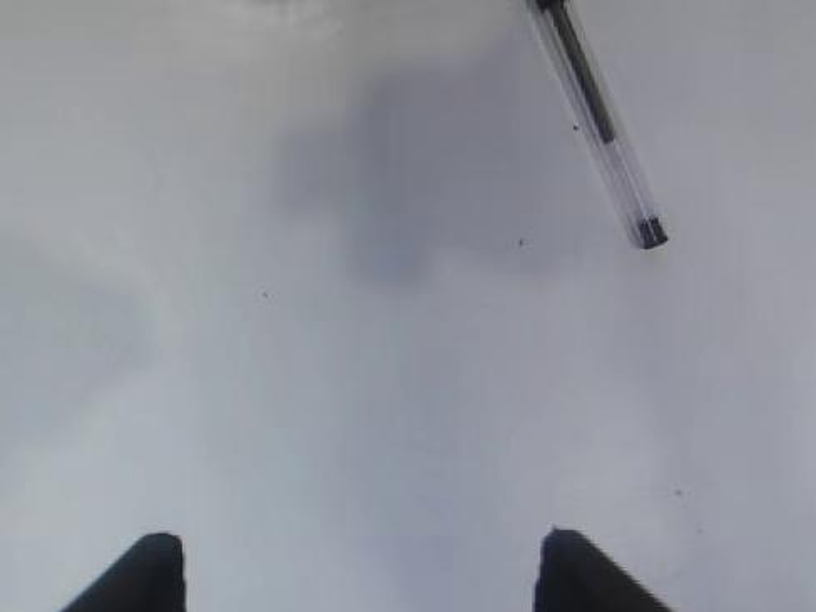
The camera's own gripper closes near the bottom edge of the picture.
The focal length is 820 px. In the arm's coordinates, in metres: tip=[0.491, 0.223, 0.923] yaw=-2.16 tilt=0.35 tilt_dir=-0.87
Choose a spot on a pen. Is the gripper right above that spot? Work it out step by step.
Pen: pixel (564, 40)
Going straight down, the gripper lands at: (310, 457)
Error right in the picture: about 0.079 m
Error up in the picture: about 0.134 m
Picture right, in the arm's axes = (cos(yaw), sin(yaw)) = (cos(-2.16), sin(-2.16)) = (-0.556, -0.831)
Picture up, in the arm's axes = (-sin(yaw), cos(yaw)) = (0.831, -0.556)
Move = error right * picture right + error up * picture up = 0.079 * (-0.556, -0.831) + 0.134 * (0.831, -0.556) = (0.067, -0.140) m
Target = tip + move = (0.491, 0.223) + (0.067, -0.140) = (0.558, 0.083) m
Length of the move = sqrt(0.067^2 + (-0.140)^2) = 0.155 m
Lined up (within 0.02 m)? 0.155 >= 0.02, so no
